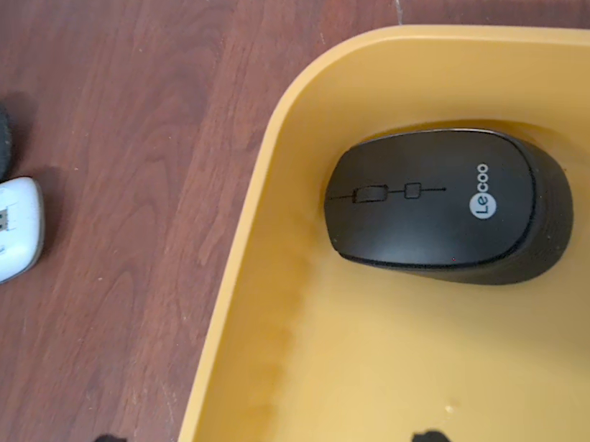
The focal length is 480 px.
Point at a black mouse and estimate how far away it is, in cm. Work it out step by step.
Pixel: (450, 203)
Endpoints: (326, 191), (572, 215)
Span in the image = sqrt((572 - 326)^2 + (215 - 191)^2) = 247 px
True span ≈ 9.7 cm
Distance = focal length * true span / span in the image = 480 * 9.7 / 247 = 18.9 cm
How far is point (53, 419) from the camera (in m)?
0.26
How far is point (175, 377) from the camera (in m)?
0.24
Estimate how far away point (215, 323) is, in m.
0.17
